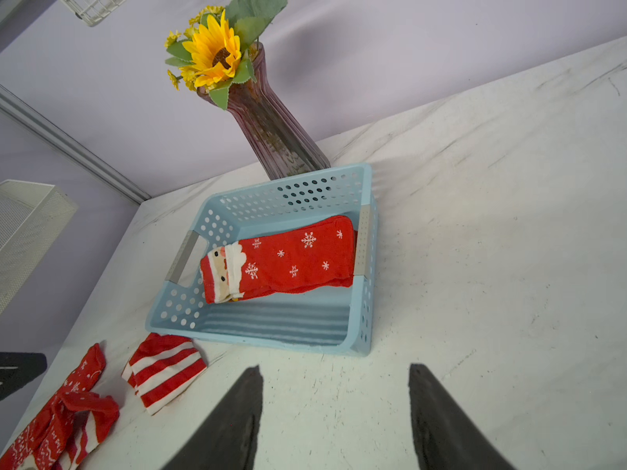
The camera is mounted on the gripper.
To be centred horizontally in the shot, must the fabric near (165, 364) move to the right or to the left?
Options: left | right
=> right
From the camera's view, does the fabric near (165, 364) sit to the right or to the left of the blue basket near (319, 320)?
Options: left | right
=> left
